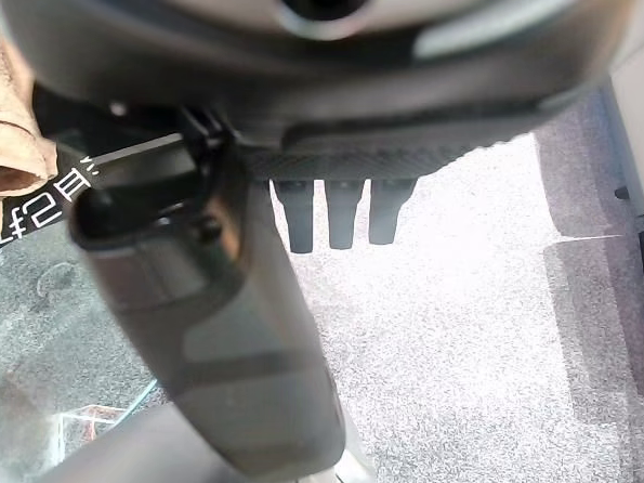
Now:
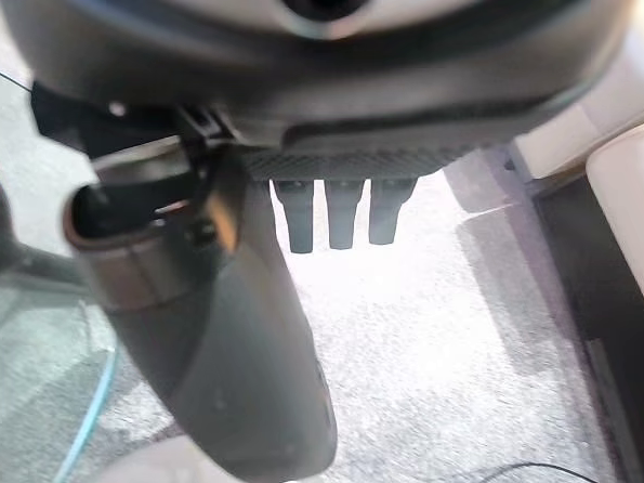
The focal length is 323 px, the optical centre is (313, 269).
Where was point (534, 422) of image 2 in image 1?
[582, 474]
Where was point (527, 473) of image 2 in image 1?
out of view
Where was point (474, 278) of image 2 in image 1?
[552, 307]
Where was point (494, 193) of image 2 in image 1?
[596, 220]
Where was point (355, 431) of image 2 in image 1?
[389, 430]
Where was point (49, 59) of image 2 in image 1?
on the gripper
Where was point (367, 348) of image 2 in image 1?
[419, 351]
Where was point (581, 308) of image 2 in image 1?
out of view
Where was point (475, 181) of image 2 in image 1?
[577, 203]
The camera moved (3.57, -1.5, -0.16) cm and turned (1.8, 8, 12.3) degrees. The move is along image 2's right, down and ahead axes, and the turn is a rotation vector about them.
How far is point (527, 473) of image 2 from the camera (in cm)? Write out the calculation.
In image 1: out of view, so can't triangulate
Depth: about 55.5 cm
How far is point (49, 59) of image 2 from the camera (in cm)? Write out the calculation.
In image 1: it moves with the camera, so can't triangulate
Depth: about 4.6 cm
